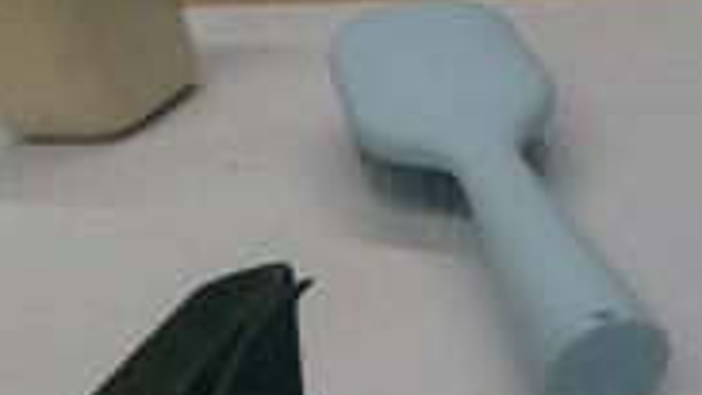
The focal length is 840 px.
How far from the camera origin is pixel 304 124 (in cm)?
37.8

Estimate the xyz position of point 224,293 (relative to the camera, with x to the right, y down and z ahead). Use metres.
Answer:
(-0.014, 0.011, 0.096)

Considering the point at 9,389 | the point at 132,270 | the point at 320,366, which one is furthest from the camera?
the point at 132,270

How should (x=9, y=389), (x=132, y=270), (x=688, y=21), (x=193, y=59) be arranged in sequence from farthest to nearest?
(x=193, y=59)
(x=688, y=21)
(x=132, y=270)
(x=9, y=389)

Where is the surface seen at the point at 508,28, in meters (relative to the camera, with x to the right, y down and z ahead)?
(0.059, -0.063, 0.315)

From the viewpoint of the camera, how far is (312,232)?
0.294 meters

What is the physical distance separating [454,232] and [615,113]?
9.6 cm

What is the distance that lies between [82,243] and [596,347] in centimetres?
21.5

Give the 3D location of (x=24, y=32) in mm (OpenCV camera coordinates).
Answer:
(-132, -67, 384)

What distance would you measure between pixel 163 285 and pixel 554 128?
6.10 inches

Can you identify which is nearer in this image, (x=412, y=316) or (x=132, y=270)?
(x=412, y=316)

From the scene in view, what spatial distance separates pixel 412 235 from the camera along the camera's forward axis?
277mm

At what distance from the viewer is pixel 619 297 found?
0.173 meters

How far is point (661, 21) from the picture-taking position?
1.297 ft

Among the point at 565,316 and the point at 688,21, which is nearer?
the point at 565,316

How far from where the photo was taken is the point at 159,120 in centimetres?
42.2

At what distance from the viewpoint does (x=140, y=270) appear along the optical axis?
29.8 centimetres

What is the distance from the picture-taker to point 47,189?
14.85 inches

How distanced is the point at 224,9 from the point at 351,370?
395mm

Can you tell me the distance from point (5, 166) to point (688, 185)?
30.2cm

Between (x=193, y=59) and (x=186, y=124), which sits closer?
(x=186, y=124)

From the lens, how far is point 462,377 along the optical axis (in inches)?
8.30

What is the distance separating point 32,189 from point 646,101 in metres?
0.257
